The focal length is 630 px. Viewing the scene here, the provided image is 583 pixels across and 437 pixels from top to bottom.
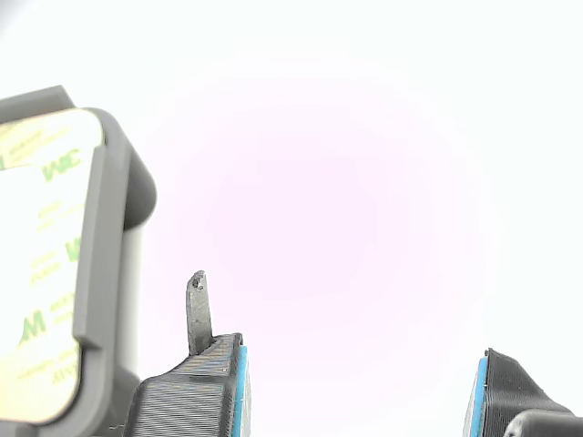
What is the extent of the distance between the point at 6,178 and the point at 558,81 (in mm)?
317

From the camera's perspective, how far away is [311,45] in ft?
1.210

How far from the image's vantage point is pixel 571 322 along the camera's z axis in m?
0.278

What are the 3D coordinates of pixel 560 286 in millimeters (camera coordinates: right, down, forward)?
(128, 27, 287)

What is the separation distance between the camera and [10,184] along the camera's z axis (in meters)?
0.287

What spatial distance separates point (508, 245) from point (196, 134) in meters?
0.182

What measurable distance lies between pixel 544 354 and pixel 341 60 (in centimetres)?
20.4

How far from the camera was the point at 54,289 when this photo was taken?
0.256m

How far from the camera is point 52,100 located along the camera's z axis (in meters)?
0.297

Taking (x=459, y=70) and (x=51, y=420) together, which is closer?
(x=51, y=420)

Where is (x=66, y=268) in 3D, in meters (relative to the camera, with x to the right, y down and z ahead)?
(-0.104, 0.016, 0.260)

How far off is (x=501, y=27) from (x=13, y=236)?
30.9 centimetres

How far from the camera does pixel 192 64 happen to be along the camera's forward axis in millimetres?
373

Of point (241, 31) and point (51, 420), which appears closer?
point (51, 420)

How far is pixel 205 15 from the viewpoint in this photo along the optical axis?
1.283 ft

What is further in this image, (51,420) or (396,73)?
(396,73)

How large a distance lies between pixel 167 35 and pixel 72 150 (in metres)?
0.135

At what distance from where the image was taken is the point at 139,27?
15.54 inches

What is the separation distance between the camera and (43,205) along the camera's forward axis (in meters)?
0.278

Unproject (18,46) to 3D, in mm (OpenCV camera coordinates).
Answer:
(-213, -140, 405)

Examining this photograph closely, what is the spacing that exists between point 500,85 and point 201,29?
0.192 meters
